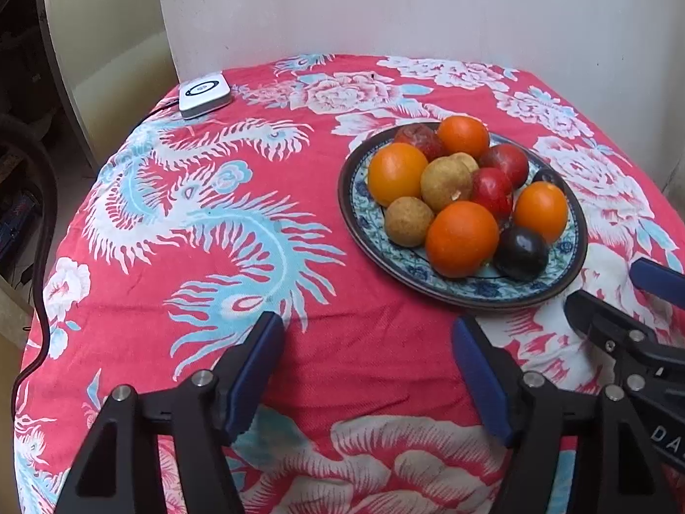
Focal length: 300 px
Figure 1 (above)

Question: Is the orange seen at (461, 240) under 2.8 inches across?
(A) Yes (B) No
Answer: (A)

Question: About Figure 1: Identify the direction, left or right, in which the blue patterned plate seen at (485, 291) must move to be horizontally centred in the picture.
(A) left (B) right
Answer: (A)

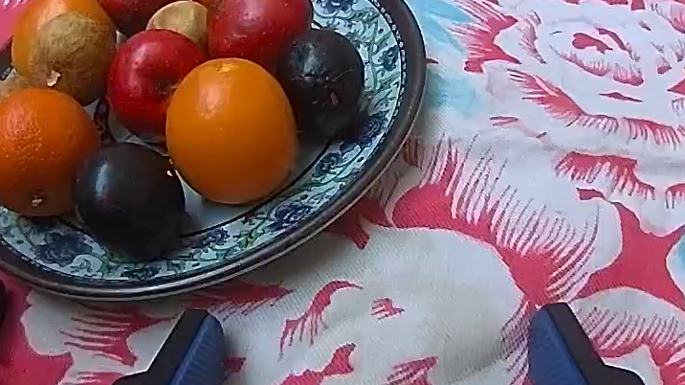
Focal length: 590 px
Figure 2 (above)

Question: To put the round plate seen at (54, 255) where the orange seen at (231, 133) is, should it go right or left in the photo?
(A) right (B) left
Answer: (A)

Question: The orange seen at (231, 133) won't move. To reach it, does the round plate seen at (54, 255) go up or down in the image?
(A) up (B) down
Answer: (A)

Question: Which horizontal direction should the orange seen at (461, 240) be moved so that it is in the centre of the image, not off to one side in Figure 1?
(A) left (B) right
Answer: (A)

